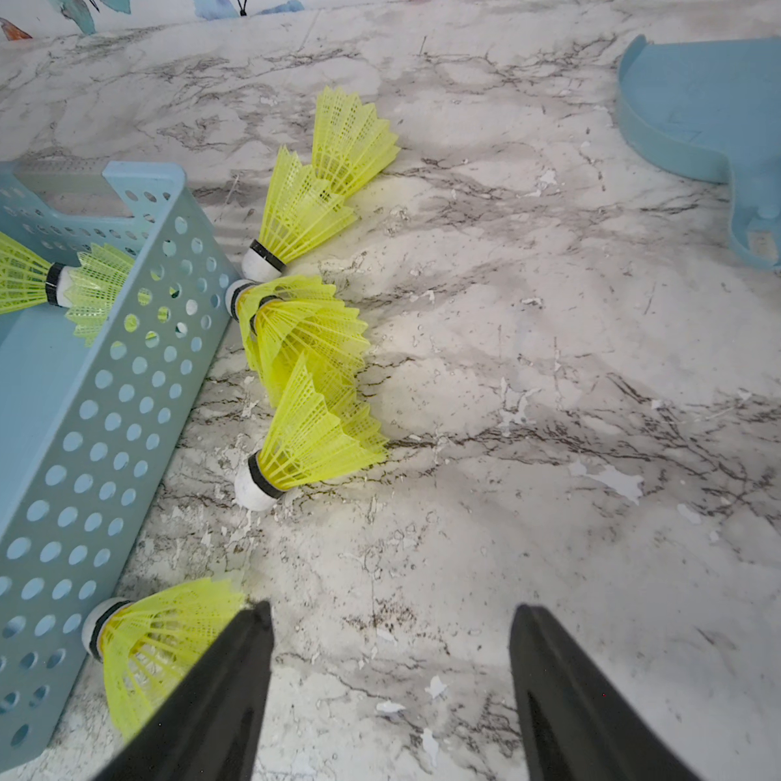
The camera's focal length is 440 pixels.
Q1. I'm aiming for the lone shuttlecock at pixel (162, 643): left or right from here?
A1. left

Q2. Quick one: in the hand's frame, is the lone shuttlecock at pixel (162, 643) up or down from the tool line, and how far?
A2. down: 8.9 cm

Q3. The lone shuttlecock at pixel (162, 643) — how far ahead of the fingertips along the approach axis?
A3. 6.0 cm

